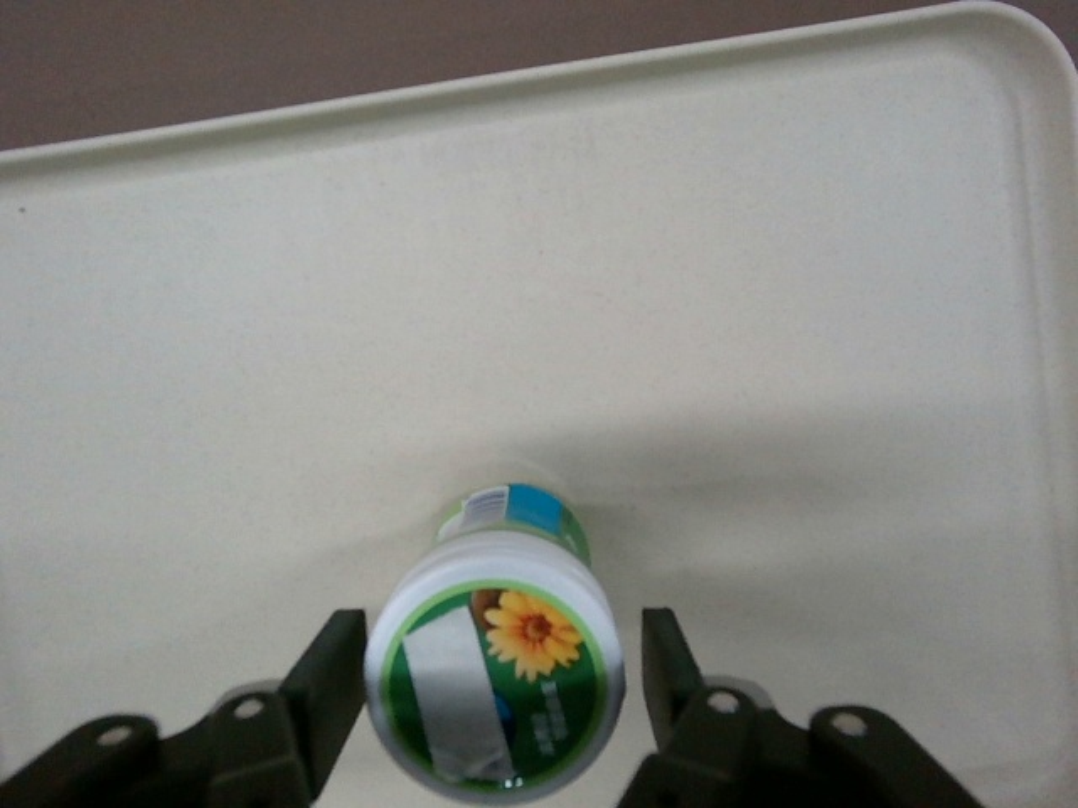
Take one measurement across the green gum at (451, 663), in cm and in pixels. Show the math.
Actual size: about 5.4 cm
Edges: (366, 692), (611, 611)
Apparent size = sqrt((611 - 366)^2 + (692 - 611)^2) = 258 px
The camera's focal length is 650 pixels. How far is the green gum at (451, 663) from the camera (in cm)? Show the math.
Depth = focal length * actual size / apparent size = 650 * 5.4 / 258 = 13.6 cm
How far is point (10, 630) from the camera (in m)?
0.217
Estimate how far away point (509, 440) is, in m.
0.215
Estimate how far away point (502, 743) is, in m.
0.135
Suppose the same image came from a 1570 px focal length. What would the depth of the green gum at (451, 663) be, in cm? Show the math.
Depth = focal length * actual size / apparent size = 1570 * 5.4 / 258 = 32.9 cm
